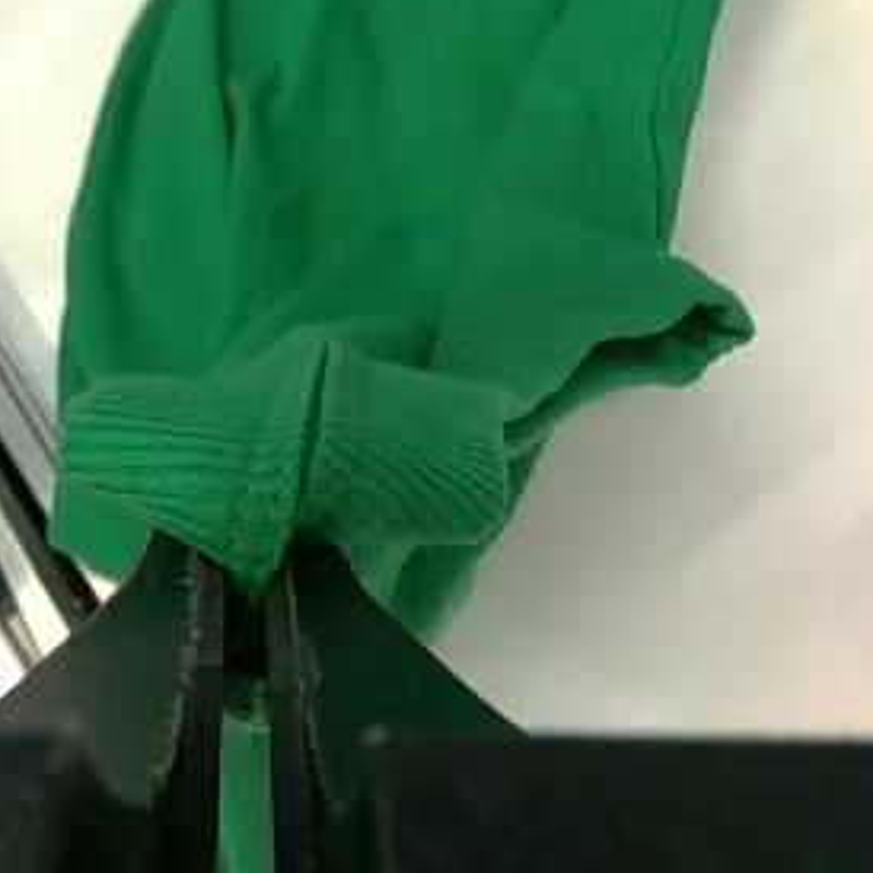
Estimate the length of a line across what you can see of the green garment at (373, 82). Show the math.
Real size ≈ 17.5 cm
Opposite edges: (124, 60), (692, 111)
Size in pixels = √((692 - 124)² + (111 - 60)²) = 570 px
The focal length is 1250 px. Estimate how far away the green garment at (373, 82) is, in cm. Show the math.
Depth = focal length · real size / size in pixels = 1250 · 17.5 / 570 = 38.4 cm
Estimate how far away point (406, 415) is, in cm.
12.1
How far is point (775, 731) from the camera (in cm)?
33.8
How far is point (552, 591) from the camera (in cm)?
35.8
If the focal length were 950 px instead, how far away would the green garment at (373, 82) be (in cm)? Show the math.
Depth = focal length · real size / size in pixels = 950 · 17.5 / 570 = 29.2 cm
